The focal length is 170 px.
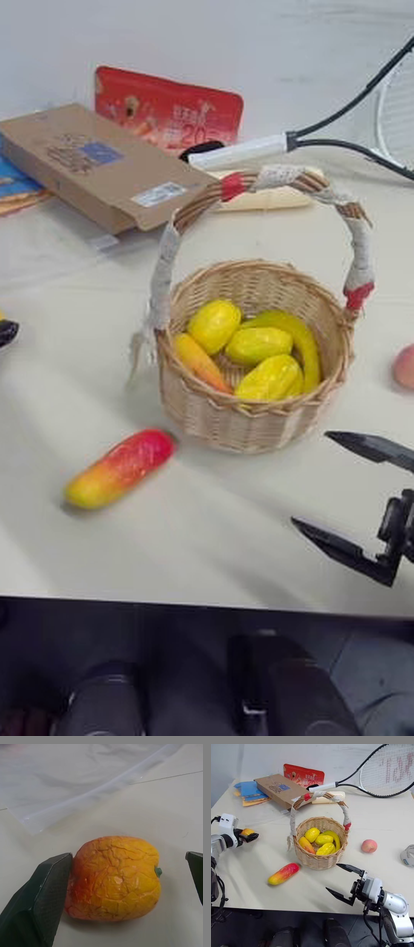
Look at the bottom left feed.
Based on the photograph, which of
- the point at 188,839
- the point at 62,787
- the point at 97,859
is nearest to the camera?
the point at 97,859

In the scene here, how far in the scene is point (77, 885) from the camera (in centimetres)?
8.6

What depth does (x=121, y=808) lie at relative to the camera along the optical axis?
15.1 cm

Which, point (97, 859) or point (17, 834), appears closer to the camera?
point (97, 859)

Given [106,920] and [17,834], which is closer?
[106,920]

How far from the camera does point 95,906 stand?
3.13 inches

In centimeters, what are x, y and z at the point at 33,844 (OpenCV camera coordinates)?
(-5.2, -0.1, 13.1)

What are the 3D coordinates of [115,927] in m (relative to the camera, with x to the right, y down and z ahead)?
(0.008, 0.047, 0.095)

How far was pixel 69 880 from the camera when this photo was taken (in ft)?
0.30

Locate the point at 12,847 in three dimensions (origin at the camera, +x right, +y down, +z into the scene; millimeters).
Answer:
(-68, 1, 131)

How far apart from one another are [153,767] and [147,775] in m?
0.02

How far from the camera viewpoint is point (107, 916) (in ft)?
0.26

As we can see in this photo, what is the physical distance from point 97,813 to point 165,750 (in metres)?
0.13

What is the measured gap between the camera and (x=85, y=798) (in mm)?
157

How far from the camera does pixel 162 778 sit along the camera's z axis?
17.4cm

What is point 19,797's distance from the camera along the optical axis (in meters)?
0.16

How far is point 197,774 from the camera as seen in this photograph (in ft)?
0.57

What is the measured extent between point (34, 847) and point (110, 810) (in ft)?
0.23

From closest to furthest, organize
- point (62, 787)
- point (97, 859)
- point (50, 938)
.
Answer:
point (50, 938) < point (97, 859) < point (62, 787)

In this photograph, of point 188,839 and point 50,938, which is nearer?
point 50,938

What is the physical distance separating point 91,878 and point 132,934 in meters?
0.04

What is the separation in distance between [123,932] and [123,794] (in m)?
0.12

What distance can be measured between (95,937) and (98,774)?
152mm
